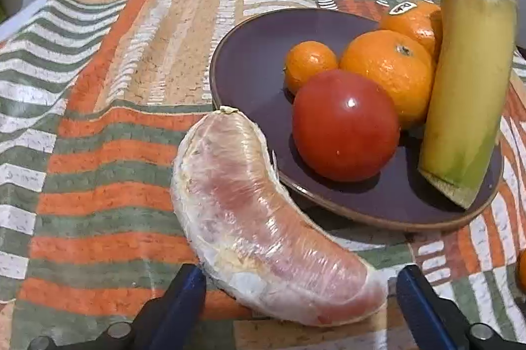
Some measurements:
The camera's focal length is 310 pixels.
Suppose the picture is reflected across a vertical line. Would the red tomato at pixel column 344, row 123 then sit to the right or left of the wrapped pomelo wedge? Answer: Left
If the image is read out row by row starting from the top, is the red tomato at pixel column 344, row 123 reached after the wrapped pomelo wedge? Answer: No
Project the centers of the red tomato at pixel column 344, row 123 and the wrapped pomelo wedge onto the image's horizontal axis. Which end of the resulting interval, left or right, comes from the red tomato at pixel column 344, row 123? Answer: Right
